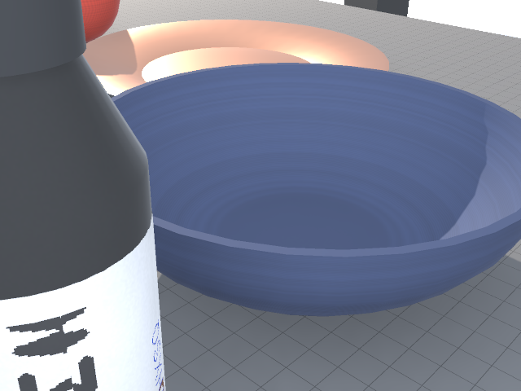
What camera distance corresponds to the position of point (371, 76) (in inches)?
10.83

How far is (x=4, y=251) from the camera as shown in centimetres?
9.2

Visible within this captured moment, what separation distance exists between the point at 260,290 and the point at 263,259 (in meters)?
0.01

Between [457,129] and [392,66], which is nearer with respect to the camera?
[457,129]

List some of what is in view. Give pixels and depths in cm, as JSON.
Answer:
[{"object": "bowl", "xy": [325, 185], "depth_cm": 26.7}]

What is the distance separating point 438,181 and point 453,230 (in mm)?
30

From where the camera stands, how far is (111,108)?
0.353 feet

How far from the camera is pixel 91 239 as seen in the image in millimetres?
99

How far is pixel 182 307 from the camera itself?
200 mm

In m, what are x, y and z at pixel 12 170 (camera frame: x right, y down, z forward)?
(-0.036, -0.004, 0.091)

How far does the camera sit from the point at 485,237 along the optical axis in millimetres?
154

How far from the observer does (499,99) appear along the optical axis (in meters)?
0.38

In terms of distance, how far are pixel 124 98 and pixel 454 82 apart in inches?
9.95

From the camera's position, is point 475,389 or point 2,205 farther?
point 475,389

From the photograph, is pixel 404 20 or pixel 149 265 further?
pixel 404 20

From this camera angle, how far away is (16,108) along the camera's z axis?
0.09m

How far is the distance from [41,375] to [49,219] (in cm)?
2.9

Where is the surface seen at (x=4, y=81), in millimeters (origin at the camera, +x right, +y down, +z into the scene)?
(-37, -17, 91)
